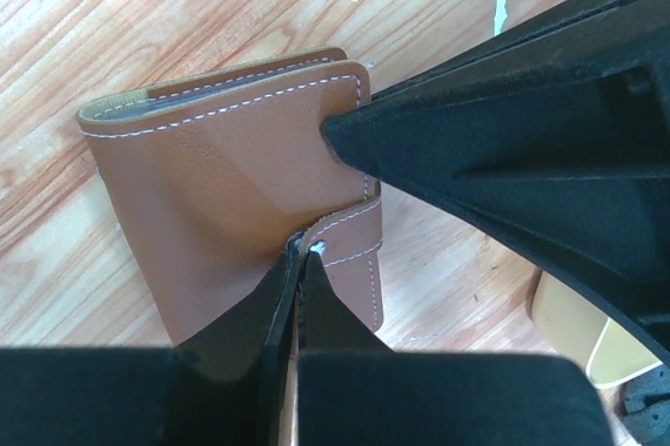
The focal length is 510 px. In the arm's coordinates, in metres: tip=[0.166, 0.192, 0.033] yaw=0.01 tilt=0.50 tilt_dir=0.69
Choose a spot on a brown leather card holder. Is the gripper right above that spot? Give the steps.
Brown leather card holder: at (225, 174)
Going straight down, the gripper lands at: (269, 211)
Error right in the picture ≈ -0.018 m
Error up in the picture ≈ 0.031 m
Picture right, in the arm's axes = (cos(yaw), sin(yaw)) = (cos(0.01), sin(0.01)) = (1.000, 0.010)
Picture up, in the arm's axes = (-sin(yaw), cos(yaw)) = (-0.010, 1.000)
Move = error right × picture right + error up × picture up = -0.018 × (1.000, 0.010) + 0.031 × (-0.010, 1.000) = (-0.018, 0.031) m
New position = tip + move = (0.166, 0.192) + (-0.018, 0.031) = (0.148, 0.223) m
Length of the move = √((-0.018)² + 0.031²) = 0.036 m
Lined up (within 0.02 m)? 0.036 ≥ 0.02, so no
